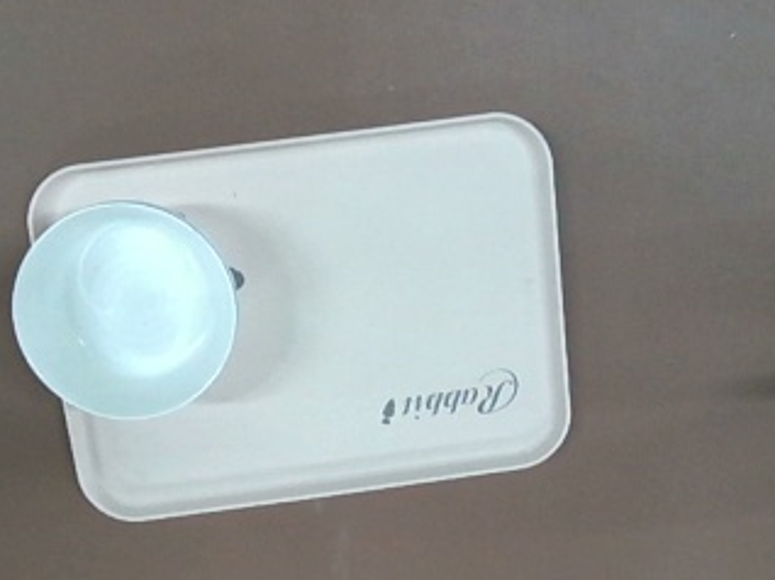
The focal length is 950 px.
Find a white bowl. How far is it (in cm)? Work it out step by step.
Position in the image: (125, 293)
Edges: (13, 310), (235, 310)
Span in the image = 235 - 13 = 222 px
Actual span ~ 12.0 cm
Depth = focal length * actual span / span in the image = 950 * 12.0 / 222 = 51.4 cm
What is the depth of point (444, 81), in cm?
55.0
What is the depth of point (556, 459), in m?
0.606
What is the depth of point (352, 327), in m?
0.577
